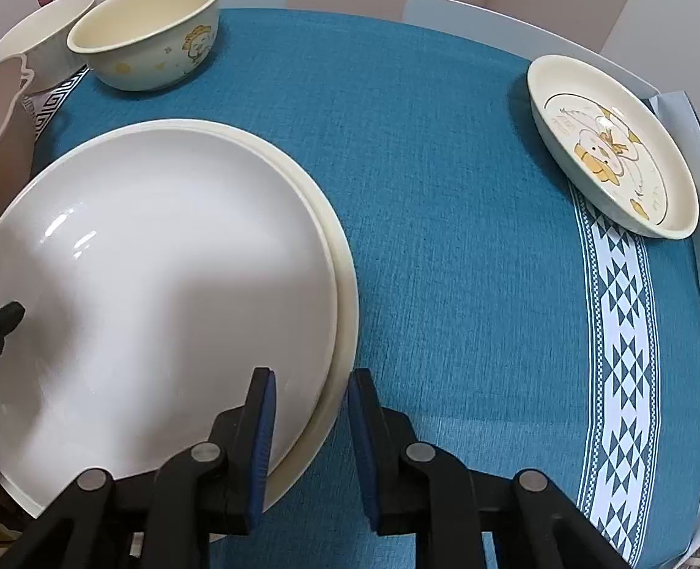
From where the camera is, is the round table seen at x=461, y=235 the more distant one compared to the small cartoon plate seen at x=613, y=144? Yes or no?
no
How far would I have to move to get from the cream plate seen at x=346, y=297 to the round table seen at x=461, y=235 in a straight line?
88 mm
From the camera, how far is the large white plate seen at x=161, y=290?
146 mm
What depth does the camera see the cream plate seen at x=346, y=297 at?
127 mm
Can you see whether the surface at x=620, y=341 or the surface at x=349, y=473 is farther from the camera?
the surface at x=620, y=341
